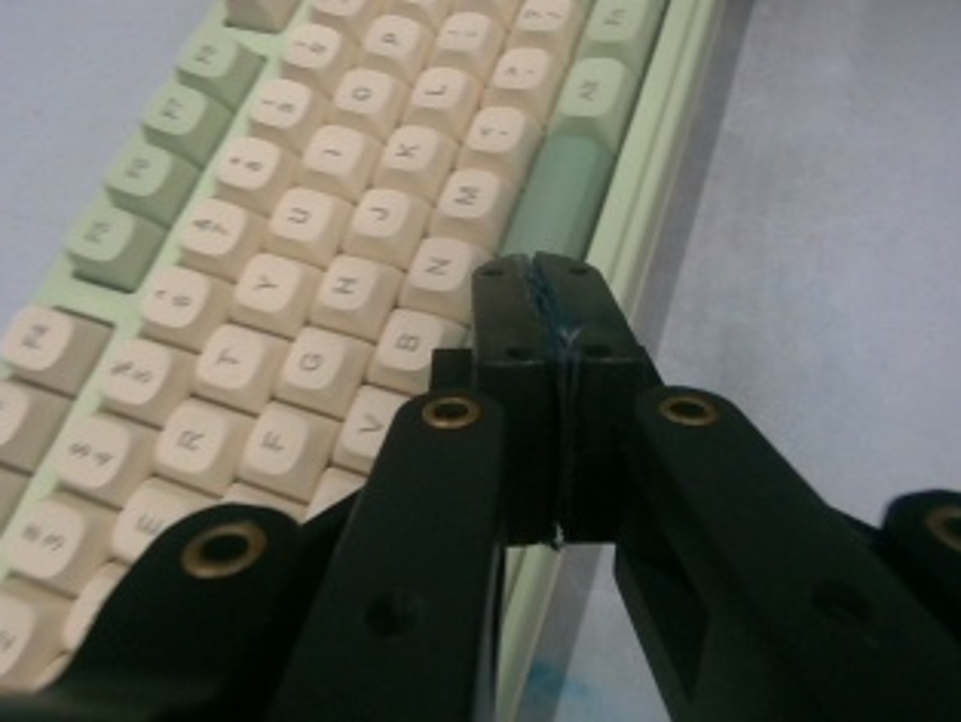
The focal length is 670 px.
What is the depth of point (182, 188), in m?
0.168
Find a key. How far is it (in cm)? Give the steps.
Position in the image: (292, 295)
Edge pixels: (237, 281), (310, 305)
Size in pixels = √((310 - 237)² + (305 - 281)²) = 77 px
Physical size ≈ 1.8 cm
Distance = focal length × physical size / size in pixels = 670 × 1.8 / 77 = 15.7 cm
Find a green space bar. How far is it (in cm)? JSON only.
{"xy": [558, 200], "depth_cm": 14.8}
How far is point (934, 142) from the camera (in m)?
0.167
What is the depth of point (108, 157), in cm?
22.5
